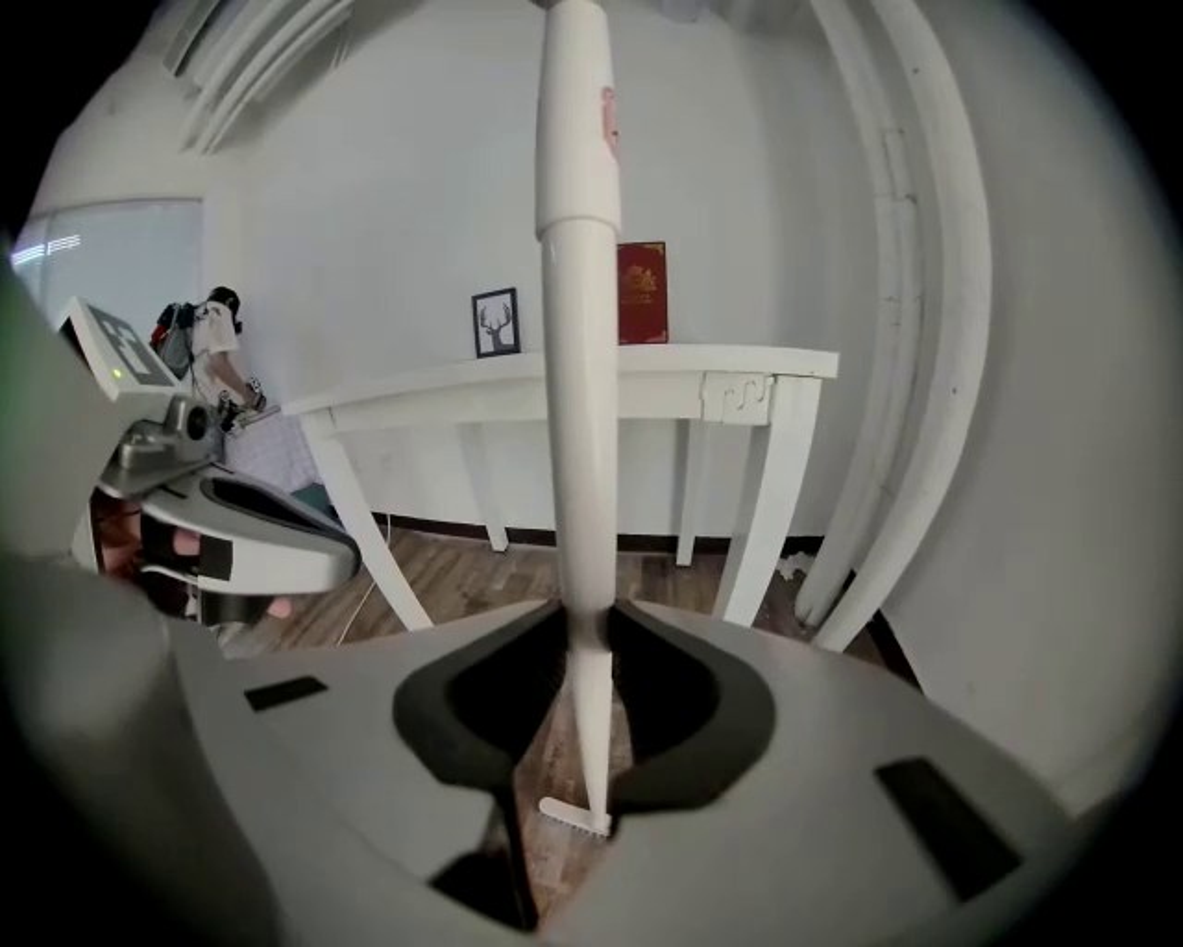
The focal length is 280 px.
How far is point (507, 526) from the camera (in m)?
1.112
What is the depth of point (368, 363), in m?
0.910
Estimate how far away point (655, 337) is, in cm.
69.8
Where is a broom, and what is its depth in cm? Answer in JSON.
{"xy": [573, 372], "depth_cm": 7.9}
